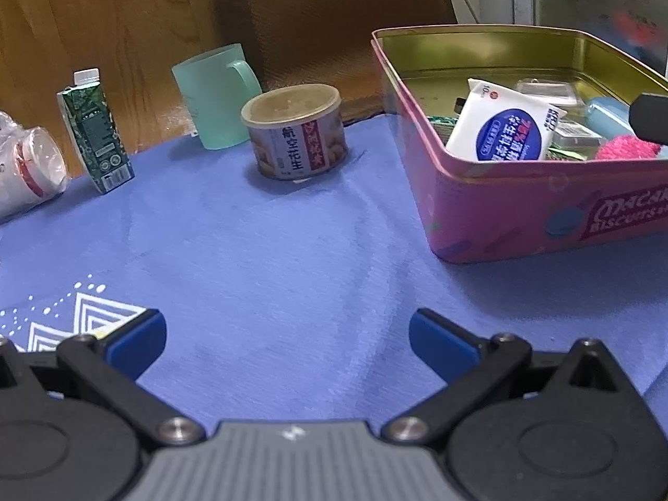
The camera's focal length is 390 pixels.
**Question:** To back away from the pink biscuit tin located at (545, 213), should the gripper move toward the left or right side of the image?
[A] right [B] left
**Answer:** B

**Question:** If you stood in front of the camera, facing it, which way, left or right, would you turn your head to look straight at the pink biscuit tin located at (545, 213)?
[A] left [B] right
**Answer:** A

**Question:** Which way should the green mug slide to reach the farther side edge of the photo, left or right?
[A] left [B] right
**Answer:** B

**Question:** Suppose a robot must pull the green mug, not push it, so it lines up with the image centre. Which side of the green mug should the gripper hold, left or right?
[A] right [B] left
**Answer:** A

